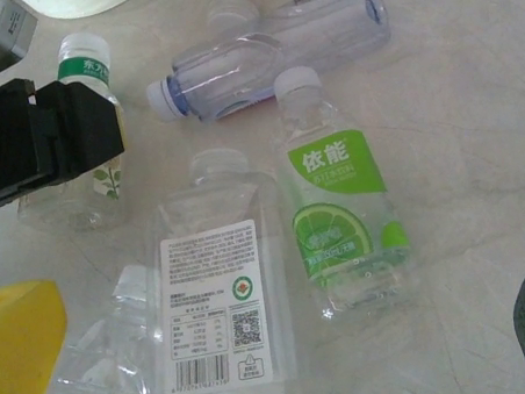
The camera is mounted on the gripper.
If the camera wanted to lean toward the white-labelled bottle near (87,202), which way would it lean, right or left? left
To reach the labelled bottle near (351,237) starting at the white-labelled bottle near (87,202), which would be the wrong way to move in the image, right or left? left
